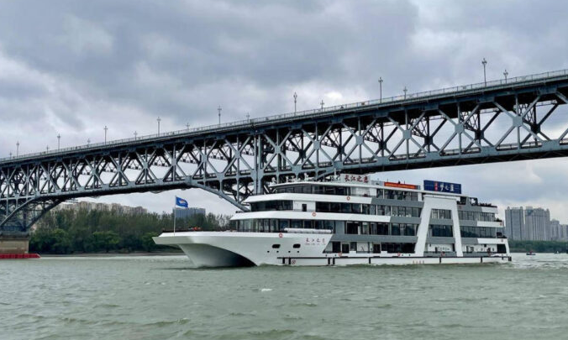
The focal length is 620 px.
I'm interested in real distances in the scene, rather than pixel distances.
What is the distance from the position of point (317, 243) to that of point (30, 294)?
90.2 feet

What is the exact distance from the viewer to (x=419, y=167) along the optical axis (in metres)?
74.8

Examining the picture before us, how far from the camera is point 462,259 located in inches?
2703

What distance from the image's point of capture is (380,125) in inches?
3057

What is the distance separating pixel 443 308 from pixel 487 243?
164ft

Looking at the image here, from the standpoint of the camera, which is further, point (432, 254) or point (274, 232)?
point (432, 254)

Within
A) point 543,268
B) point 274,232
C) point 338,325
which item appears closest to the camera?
point 338,325

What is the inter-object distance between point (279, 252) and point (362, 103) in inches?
1164

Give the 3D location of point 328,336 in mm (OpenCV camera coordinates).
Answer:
(1421, 5357, 20047)

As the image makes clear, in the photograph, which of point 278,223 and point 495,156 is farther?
point 495,156

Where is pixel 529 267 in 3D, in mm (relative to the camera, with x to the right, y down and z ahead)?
(25907, 10276, 65751)

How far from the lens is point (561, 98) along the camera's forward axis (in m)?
63.8

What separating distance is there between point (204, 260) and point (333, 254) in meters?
11.8

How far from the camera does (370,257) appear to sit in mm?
59784

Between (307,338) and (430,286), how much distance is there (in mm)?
18497

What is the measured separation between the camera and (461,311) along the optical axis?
2523 centimetres

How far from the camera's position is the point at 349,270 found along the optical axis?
165 ft

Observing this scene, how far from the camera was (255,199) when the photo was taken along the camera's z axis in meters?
58.2

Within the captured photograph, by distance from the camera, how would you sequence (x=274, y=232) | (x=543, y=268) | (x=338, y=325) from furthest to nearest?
(x=543, y=268) > (x=274, y=232) > (x=338, y=325)

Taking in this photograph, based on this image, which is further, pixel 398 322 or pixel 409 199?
pixel 409 199

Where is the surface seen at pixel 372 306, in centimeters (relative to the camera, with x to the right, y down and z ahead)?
(381, 586, 2679)

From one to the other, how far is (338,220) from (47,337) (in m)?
40.4

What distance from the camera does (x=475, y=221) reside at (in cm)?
7180
